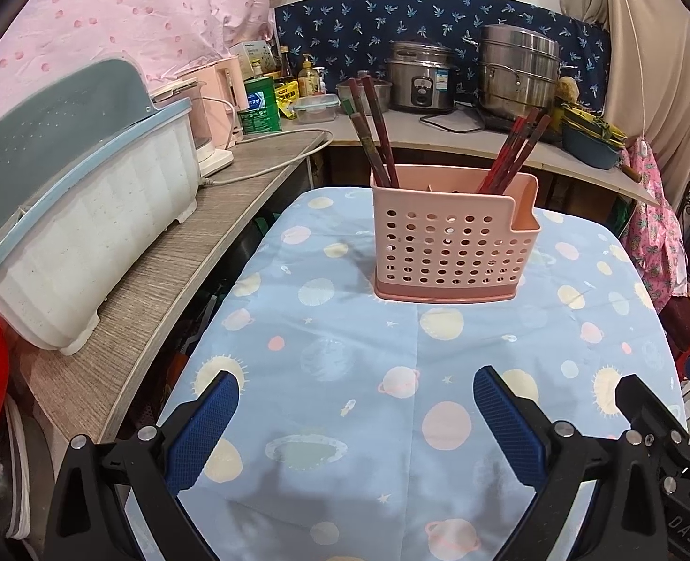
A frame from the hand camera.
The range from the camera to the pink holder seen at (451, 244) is 10.8 inches.
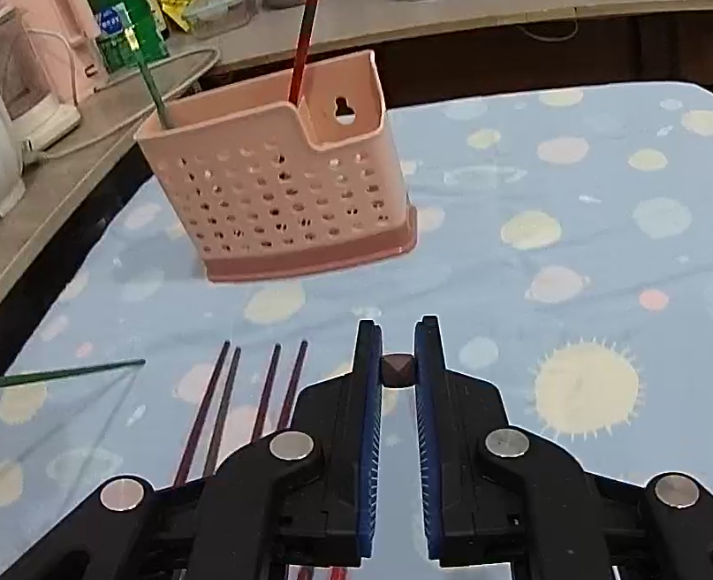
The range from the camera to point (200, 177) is 15.3 inches.
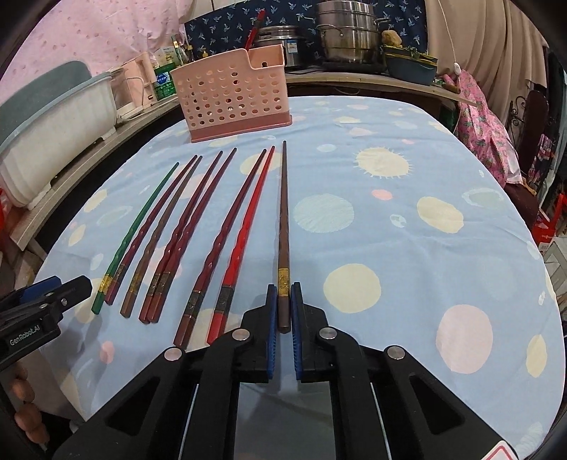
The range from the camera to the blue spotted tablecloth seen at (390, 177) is 7.7 inches.
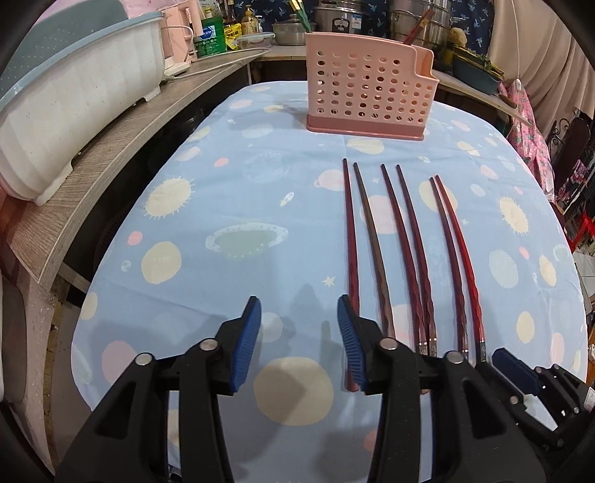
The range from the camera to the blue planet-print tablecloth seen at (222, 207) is 8.7 inches.
